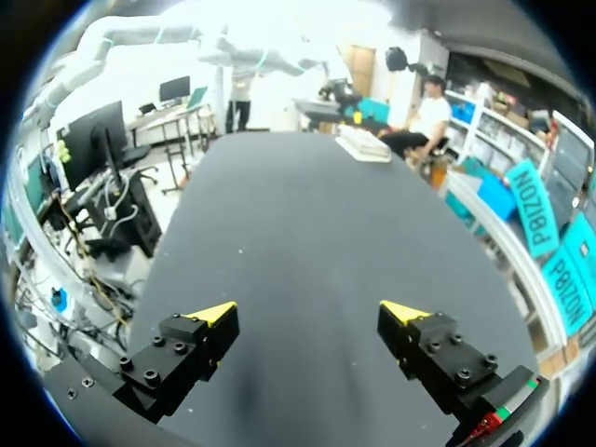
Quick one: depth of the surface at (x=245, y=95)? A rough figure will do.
It's 2.0 meters away.

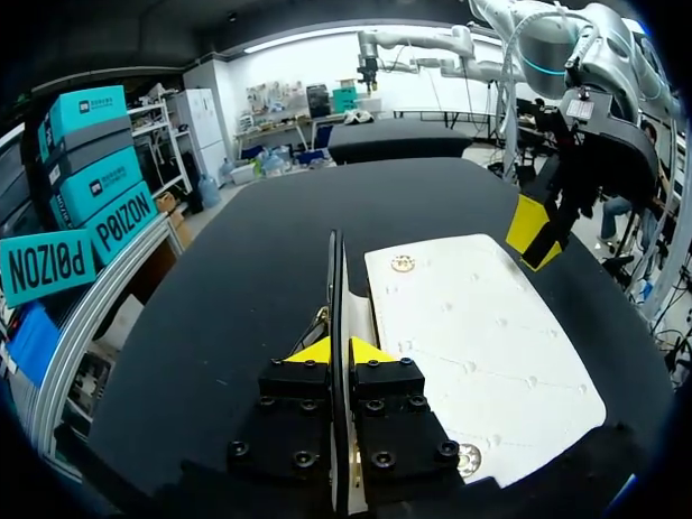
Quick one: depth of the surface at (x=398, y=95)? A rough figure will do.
It's 3.8 meters away.

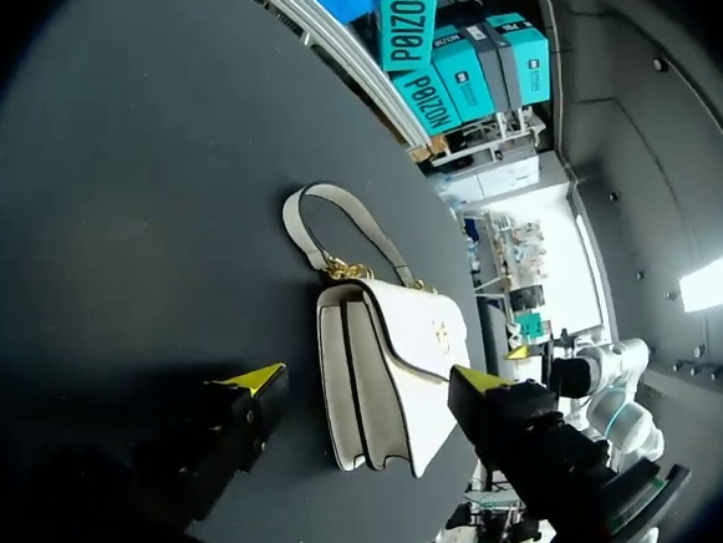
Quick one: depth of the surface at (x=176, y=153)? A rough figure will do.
It's 0.1 meters away.

